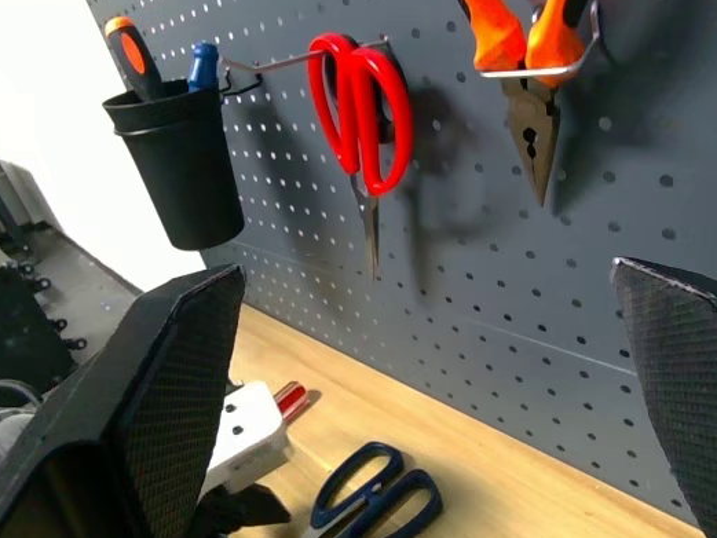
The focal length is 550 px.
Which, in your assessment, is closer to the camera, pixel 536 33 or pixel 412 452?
pixel 536 33

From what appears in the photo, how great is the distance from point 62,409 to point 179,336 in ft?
0.05

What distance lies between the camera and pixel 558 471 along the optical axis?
359 millimetres

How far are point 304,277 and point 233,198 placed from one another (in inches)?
5.06

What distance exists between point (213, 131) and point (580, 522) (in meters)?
0.35

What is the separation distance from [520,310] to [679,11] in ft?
0.59

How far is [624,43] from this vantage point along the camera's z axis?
195 millimetres

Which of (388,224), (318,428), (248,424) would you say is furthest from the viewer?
(318,428)

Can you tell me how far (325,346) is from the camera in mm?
574

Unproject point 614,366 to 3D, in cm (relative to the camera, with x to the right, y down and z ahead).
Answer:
(13.8, 5.2, 28.7)

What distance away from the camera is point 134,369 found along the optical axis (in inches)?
2.59

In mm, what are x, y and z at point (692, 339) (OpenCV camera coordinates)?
(49, 10, 77)

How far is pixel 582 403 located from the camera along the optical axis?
320mm

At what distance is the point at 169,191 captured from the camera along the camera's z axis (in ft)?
1.31

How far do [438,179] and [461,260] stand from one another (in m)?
0.06

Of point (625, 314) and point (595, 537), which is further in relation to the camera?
point (595, 537)

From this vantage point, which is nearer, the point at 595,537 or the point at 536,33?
the point at 536,33

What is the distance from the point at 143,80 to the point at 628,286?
1.185 feet

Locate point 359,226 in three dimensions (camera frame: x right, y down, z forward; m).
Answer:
(0.001, -0.032, 0.404)

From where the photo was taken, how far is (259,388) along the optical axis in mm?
305

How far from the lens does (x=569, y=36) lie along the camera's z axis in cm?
18.4

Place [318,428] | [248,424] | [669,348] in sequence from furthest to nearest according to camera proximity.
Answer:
[318,428] > [248,424] > [669,348]

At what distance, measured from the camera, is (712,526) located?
0.07m
